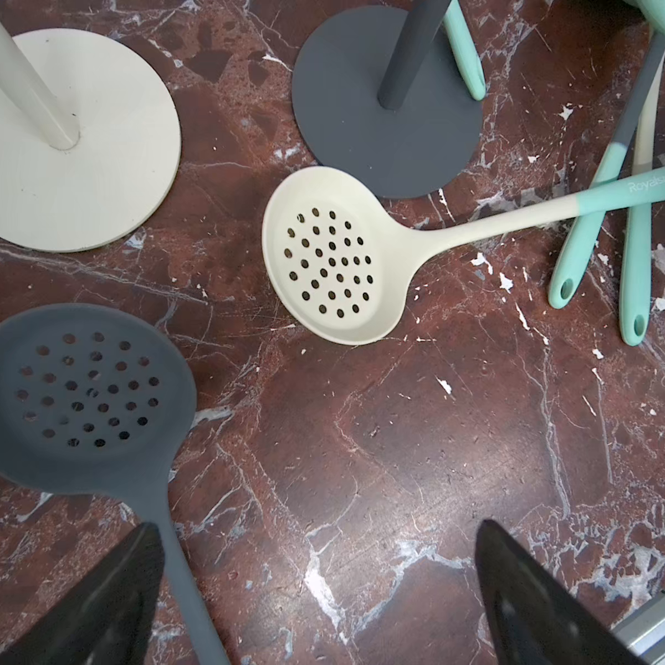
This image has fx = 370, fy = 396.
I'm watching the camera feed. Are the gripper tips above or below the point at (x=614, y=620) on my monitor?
above

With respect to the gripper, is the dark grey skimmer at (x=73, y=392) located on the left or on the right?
left

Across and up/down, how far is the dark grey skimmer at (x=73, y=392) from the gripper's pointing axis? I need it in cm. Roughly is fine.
13 to the left; 3 down

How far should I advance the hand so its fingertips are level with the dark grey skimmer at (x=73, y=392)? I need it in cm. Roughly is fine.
10

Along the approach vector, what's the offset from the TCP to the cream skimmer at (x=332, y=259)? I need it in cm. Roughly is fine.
16

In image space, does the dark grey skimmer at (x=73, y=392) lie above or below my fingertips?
above

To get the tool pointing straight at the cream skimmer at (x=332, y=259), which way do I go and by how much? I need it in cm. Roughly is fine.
1 to the right; 2 up

